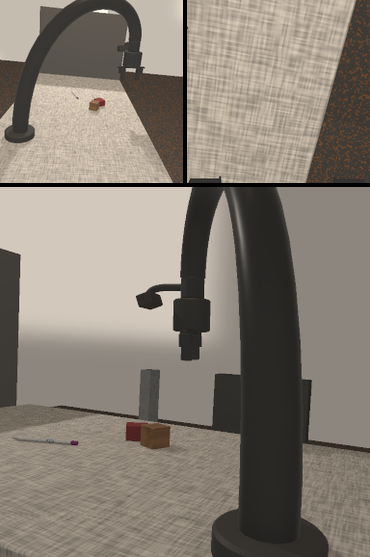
the point at (x=194, y=162) depth (m): 0.28
the point at (x=255, y=55) depth estimate (m): 0.25
estimated depth of the point at (x=236, y=124) (m): 0.27
depth at the point at (x=230, y=62) (m): 0.25
